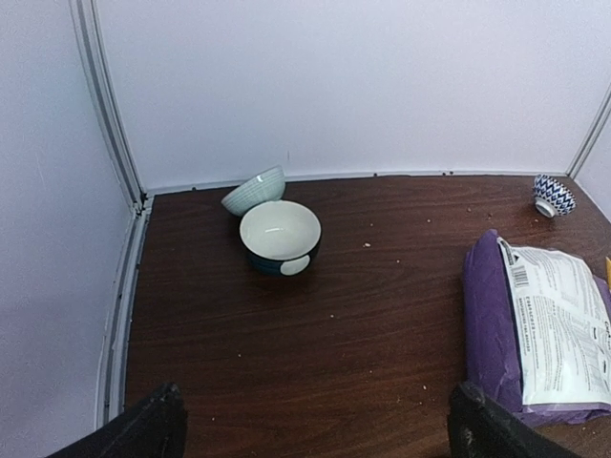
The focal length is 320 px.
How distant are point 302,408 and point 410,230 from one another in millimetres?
344

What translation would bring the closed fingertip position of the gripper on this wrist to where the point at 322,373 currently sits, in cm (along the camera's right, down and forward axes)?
(0.9, 10.8, 26.9)

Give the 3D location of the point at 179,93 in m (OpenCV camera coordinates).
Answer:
(-0.224, -0.242, 0.465)

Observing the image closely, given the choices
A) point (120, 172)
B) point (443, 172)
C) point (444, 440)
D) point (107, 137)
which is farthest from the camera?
point (443, 172)

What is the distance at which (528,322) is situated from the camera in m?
0.295

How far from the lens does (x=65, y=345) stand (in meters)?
0.285

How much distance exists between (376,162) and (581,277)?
451 mm

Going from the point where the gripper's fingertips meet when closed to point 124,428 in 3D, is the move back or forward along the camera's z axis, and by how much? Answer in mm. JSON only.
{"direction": "back", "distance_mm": 32}

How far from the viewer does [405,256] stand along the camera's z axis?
496 millimetres

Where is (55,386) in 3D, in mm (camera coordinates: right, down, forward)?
(-280, 161, 245)

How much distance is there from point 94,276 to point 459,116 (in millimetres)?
729

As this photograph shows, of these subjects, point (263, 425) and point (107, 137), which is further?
point (107, 137)

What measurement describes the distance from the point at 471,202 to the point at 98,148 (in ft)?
2.301

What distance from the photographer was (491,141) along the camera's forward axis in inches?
25.89

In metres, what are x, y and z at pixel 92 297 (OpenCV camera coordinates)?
(-0.311, 0.082, 0.373)

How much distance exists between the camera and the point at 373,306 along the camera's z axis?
0.431m

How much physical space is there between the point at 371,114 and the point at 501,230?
33.8 cm

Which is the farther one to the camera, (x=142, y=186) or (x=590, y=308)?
(x=142, y=186)

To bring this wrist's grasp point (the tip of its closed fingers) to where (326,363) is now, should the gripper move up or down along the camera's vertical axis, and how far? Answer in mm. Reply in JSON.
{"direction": "down", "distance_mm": 98}

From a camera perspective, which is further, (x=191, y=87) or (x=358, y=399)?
(x=191, y=87)

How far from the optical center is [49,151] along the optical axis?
0.956ft

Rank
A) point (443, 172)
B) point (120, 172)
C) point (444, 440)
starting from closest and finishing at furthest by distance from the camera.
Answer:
point (444, 440), point (120, 172), point (443, 172)

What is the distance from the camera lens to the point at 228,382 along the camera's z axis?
0.345m

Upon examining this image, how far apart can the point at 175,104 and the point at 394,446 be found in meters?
0.591

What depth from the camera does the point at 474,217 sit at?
578mm

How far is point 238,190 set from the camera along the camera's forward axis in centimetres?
45.0

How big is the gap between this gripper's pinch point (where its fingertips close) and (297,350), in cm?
30.0
